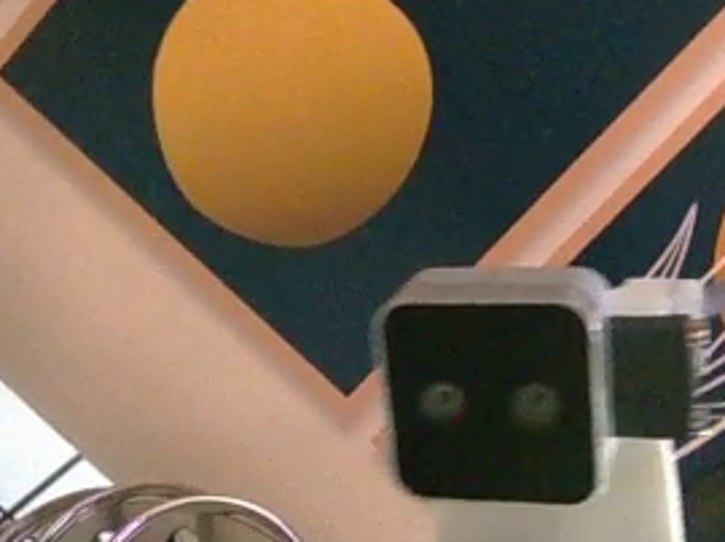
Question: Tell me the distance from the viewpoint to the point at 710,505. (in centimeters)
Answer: 26.8 centimeters from the camera.

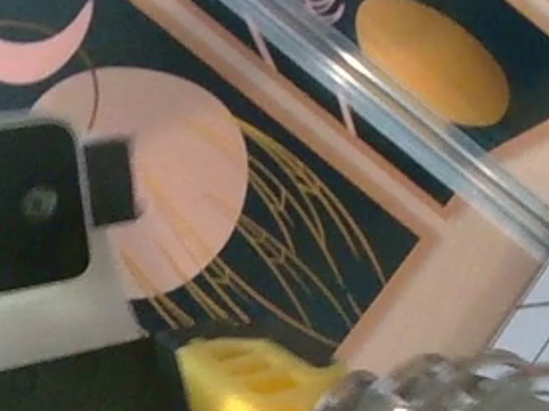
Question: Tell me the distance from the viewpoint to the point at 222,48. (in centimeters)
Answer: 87.6 centimeters from the camera.

